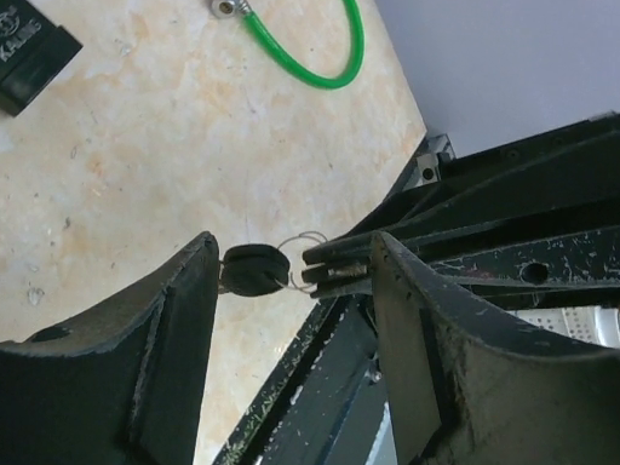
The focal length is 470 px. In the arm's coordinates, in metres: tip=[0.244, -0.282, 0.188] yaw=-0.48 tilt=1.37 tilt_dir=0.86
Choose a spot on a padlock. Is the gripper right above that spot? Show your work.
Padlock: pixel (6, 42)
Where the gripper would land: (60, 300)
Gap right in the picture ≈ -0.065 m
Gap up in the picture ≈ 0.117 m
Picture right, in the arm's axes = (cos(yaw), sin(yaw)) = (cos(-0.48), sin(-0.48)) = (0.887, -0.462)
Picture up, in the arm's axes = (-sin(yaw), cos(yaw)) = (0.462, 0.887)
Move = gap right × picture right + gap up × picture up = -0.065 × (0.887, -0.462) + 0.117 × (0.462, 0.887) = (-0.004, 0.134) m
Target = tip + move = (0.244, -0.282) + (-0.004, 0.134) = (0.240, -0.148) m
Length of the move = √((-0.004)² + 0.134²) = 0.134 m
Lined up (within 0.02 m)? 0.134 ≥ 0.02, so no
